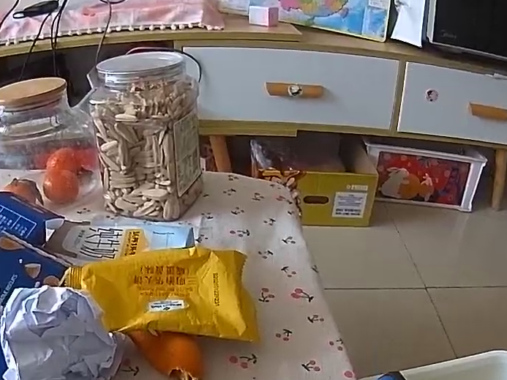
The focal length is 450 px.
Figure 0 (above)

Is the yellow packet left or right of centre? left
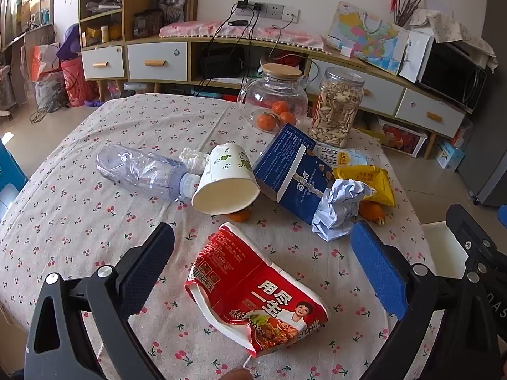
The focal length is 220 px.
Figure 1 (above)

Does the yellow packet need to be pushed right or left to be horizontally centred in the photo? left
